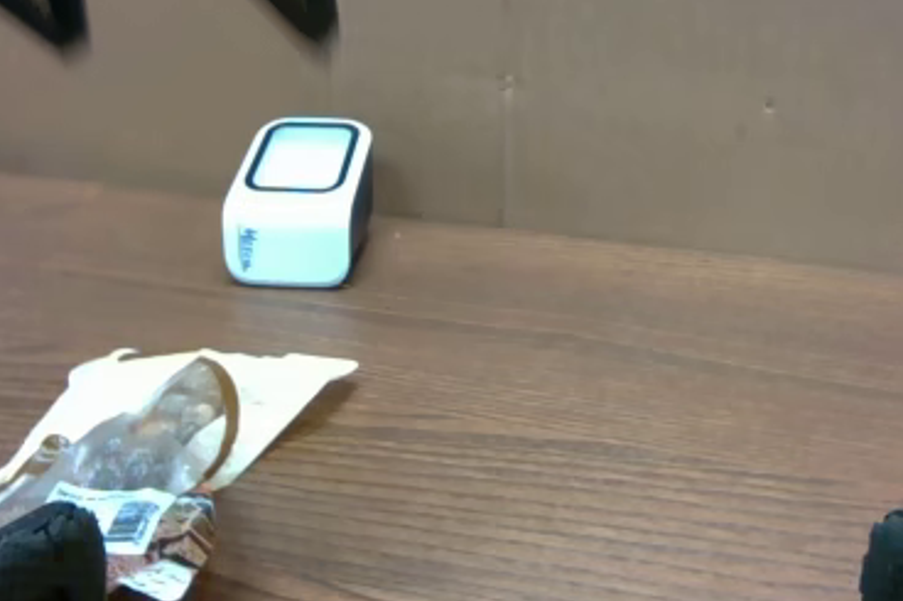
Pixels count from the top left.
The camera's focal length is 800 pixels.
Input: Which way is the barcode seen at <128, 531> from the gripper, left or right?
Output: left
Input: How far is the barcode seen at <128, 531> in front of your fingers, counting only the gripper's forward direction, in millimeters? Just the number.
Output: 157
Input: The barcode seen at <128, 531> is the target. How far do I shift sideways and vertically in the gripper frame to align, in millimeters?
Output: 137 left, 149 down
